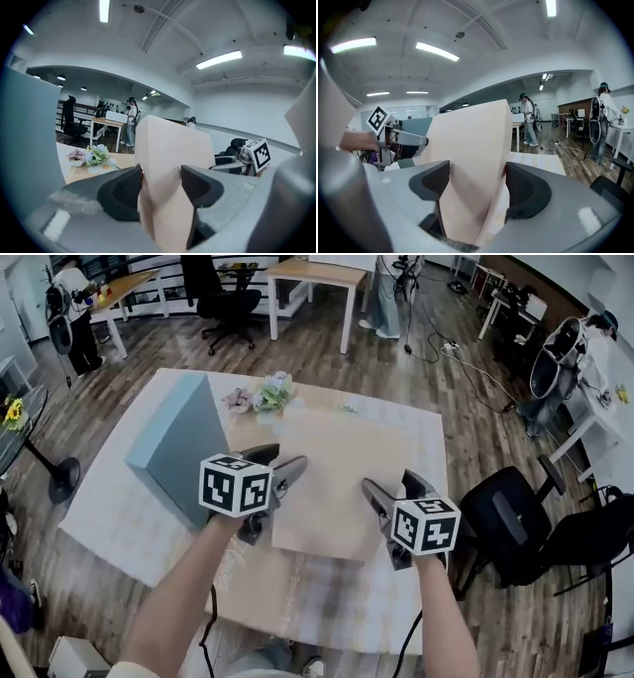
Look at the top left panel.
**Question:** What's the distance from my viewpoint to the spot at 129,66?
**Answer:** 1.85 m

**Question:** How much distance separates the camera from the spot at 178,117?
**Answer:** 4.06 m

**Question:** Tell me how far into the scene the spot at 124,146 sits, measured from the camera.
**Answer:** 2.28 m

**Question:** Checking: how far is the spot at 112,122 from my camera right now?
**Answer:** 1.70 m

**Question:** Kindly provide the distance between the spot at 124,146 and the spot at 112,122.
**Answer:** 0.93 m

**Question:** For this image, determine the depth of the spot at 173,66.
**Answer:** 2.49 m

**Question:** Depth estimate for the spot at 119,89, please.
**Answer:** 5.05 m

